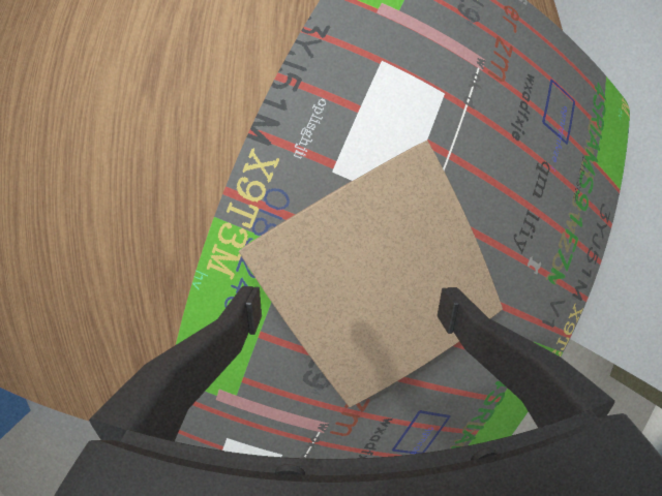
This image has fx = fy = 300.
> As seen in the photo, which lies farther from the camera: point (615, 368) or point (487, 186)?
Point (615, 368)
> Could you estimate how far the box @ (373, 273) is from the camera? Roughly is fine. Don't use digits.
Twenty-two centimetres
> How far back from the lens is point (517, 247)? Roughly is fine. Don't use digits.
Twenty-six centimetres
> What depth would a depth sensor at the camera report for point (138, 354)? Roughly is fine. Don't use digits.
Twenty-four centimetres
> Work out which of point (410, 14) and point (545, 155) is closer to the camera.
Point (410, 14)
